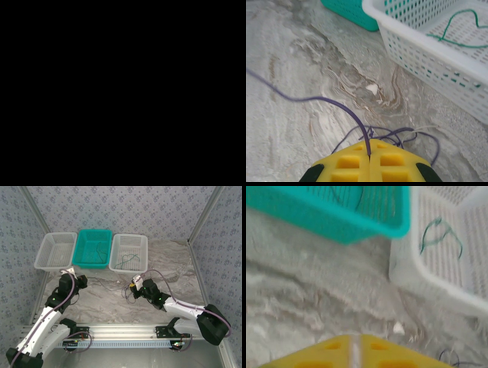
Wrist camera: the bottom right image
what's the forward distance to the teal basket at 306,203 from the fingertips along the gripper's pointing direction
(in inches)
About 6.8 inches.
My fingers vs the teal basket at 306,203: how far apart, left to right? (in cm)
4.9 centimetres to the left or so.
